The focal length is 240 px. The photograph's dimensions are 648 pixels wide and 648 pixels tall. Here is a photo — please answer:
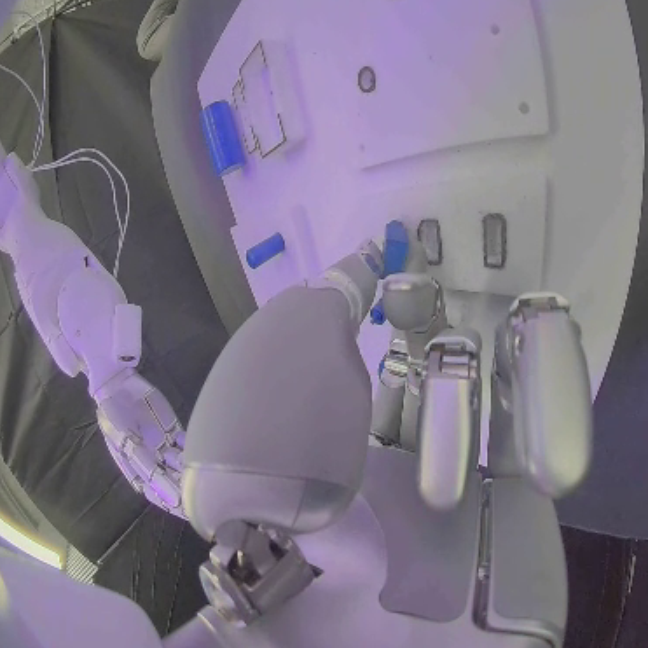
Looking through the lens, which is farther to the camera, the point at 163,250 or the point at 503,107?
the point at 163,250

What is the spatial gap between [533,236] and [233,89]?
0.867 feet

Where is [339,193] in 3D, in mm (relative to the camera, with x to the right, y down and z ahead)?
(10, -78, 165)

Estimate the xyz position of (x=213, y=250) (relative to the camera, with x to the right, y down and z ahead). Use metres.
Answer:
(-0.229, -0.117, 0.454)

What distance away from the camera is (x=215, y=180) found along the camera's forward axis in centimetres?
31.9

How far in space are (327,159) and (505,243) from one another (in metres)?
0.129

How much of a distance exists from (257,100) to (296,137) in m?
0.050

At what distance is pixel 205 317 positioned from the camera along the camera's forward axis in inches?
46.20

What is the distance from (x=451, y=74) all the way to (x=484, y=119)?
0.078 ft

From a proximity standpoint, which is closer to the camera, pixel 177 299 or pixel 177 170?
pixel 177 170

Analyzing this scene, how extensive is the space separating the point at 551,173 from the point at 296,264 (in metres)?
0.210

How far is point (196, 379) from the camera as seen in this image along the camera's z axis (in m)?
1.166

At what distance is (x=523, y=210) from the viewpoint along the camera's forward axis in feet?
0.265

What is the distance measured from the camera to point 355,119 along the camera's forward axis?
123 millimetres

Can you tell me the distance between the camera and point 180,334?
3.553 feet

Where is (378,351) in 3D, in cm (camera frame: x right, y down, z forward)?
(5.1, 2.2, 22.2)

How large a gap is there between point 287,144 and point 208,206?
11.37 inches

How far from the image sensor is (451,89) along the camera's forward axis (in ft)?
0.257

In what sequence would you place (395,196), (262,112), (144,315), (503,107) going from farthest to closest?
1. (144,315)
2. (262,112)
3. (395,196)
4. (503,107)

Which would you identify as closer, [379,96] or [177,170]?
[379,96]

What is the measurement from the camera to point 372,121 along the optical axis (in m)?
0.115

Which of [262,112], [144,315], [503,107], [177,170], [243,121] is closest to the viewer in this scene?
[503,107]

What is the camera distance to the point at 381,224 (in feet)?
0.487
